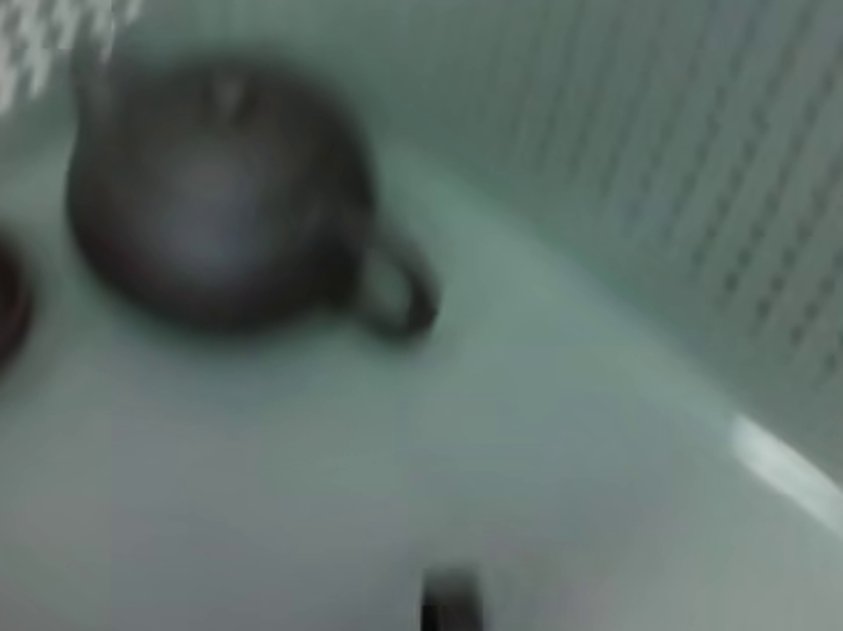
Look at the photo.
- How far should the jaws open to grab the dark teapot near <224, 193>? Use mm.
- Probably around 81 mm.
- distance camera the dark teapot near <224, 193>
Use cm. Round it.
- The dark teapot near <224, 193> sits about 35 cm away.
